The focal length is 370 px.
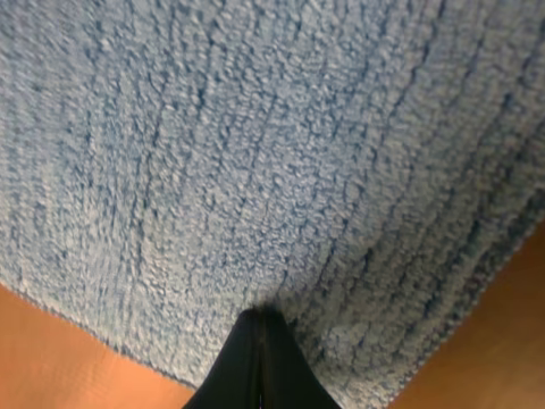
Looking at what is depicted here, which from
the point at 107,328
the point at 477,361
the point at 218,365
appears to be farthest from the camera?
the point at 107,328

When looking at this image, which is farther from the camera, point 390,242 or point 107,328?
point 107,328

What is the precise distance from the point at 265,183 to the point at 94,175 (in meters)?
0.042

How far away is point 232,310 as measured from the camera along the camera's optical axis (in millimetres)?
93

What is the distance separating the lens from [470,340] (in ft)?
0.275

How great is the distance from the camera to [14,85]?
3.23 inches

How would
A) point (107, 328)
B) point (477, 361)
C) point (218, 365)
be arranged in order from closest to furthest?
point (218, 365) → point (477, 361) → point (107, 328)

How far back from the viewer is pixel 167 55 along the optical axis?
72mm

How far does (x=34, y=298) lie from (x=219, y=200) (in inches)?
2.96

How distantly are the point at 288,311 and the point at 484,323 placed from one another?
0.140ft

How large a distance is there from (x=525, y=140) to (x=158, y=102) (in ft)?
0.229

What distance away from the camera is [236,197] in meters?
0.081

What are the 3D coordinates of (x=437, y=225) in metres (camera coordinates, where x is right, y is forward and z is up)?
(0.033, 0.075, -0.004)

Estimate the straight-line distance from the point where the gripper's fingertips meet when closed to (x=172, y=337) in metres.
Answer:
0.025

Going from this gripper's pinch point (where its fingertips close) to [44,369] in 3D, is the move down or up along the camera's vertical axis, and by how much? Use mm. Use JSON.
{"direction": "down", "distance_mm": 26}

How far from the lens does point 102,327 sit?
0.355 ft

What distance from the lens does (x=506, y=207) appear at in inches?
2.78

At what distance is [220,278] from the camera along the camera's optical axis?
0.090m

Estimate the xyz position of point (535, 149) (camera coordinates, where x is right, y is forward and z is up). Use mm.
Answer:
(46, 66, 10)

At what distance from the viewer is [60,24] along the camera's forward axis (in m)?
0.074

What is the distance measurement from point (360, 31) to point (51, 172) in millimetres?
78

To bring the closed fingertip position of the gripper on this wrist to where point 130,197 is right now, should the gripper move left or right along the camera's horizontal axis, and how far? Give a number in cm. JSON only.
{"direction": "left", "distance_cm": 2.9}

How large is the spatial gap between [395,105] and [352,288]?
40 millimetres

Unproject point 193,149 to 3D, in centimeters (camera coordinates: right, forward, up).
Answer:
(-1.7, 7.9, 1.2)

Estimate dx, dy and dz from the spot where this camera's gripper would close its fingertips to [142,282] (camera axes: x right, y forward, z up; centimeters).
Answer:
(-3.0, 0.1, 1.4)
